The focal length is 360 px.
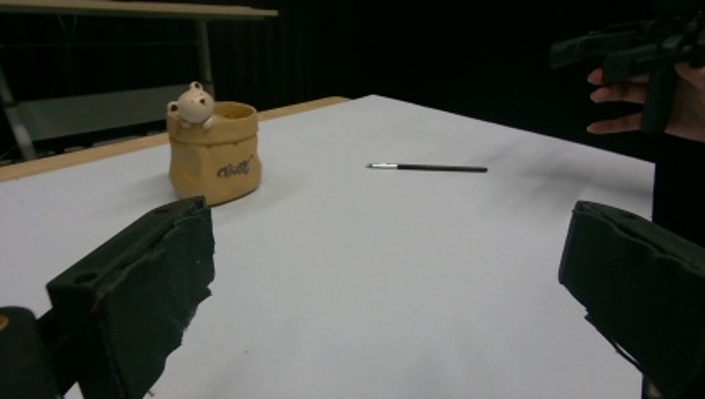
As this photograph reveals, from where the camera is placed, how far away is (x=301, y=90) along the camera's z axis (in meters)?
2.746

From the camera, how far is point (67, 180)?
35.4 cm

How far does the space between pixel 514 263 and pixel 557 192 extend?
0.174m

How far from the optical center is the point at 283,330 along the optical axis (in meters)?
0.214

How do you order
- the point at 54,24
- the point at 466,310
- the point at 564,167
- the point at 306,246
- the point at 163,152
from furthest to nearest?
the point at 54,24, the point at 564,167, the point at 163,152, the point at 306,246, the point at 466,310

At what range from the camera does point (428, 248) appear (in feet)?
0.976

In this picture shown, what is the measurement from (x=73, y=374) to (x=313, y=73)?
174.2cm

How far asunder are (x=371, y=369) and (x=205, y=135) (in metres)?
0.222

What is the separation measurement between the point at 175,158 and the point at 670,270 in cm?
33.4

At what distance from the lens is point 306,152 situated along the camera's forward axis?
463 mm

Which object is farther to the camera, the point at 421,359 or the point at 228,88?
the point at 228,88

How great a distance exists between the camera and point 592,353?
0.704 ft

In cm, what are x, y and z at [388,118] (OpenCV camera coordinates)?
(6.2, -14.0, 62.6)

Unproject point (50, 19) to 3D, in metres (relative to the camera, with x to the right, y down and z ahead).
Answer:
(-1.131, -0.678, 1.344)

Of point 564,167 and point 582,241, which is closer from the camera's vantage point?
point 582,241

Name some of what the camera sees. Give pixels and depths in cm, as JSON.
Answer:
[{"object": "stick", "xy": [428, 167], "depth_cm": 44.3}]

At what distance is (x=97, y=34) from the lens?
4.791 ft

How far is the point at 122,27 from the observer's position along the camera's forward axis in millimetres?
1506
